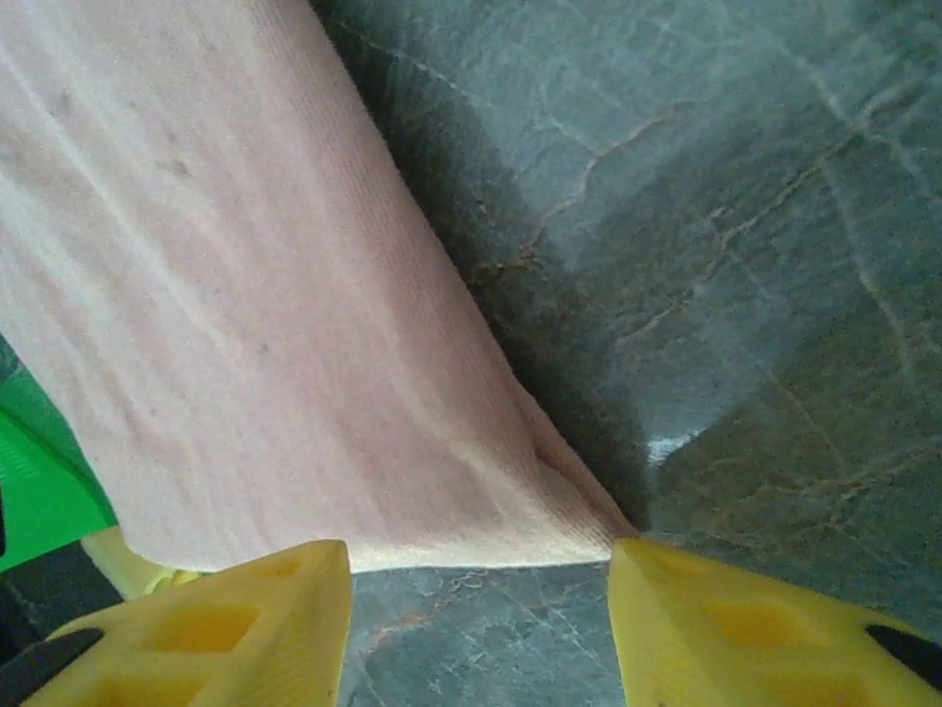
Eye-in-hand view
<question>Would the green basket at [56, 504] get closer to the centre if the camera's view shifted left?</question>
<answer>Yes</answer>
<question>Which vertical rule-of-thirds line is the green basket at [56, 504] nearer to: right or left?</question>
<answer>Left</answer>
